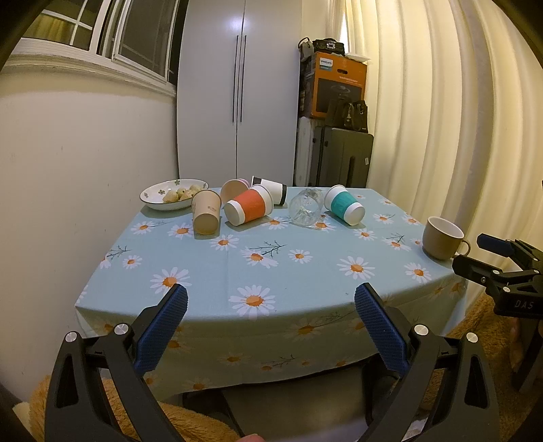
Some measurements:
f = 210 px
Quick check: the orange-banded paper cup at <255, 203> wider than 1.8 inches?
Yes.
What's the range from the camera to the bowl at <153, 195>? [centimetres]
Maybe 55.1 centimetres.
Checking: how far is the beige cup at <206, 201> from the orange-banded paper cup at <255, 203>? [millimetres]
102 millimetres or so.
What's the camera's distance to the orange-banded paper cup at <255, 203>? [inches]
I'd estimate 17.3 inches.
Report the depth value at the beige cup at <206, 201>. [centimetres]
I'd say 40.9 centimetres.
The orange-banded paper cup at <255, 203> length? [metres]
around 0.108 metres
